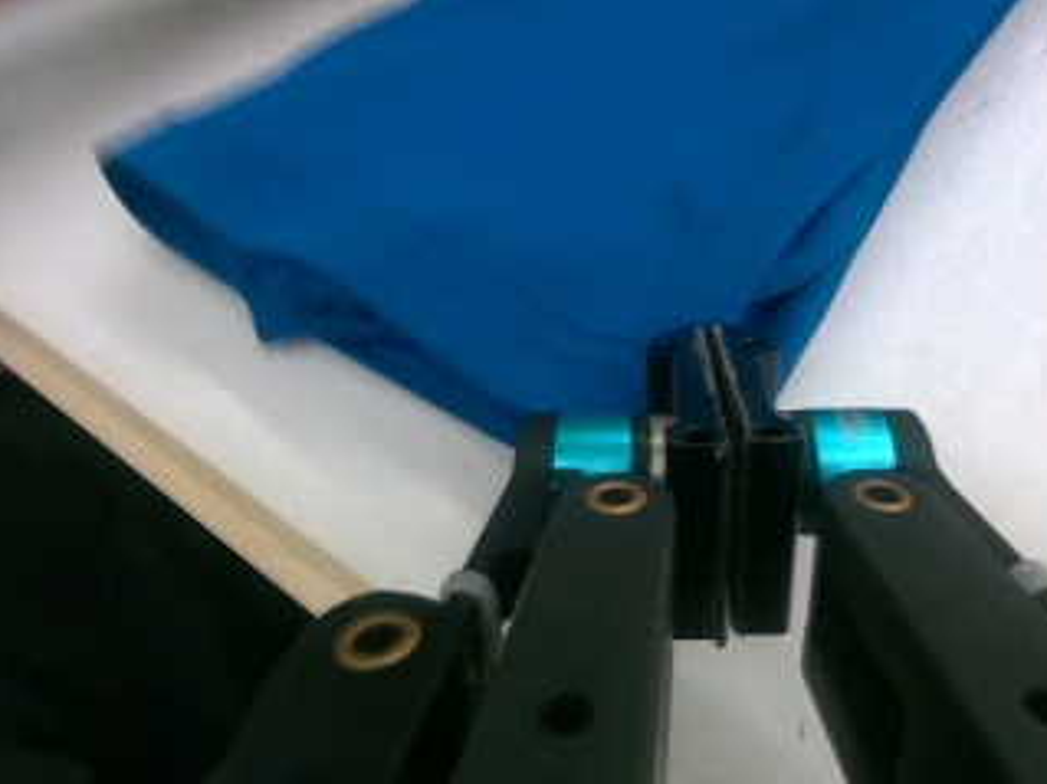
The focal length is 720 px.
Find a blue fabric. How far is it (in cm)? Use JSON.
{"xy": [539, 178], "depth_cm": 17.9}
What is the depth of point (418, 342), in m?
0.15
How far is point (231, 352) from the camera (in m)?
0.17
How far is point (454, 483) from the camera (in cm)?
14.2
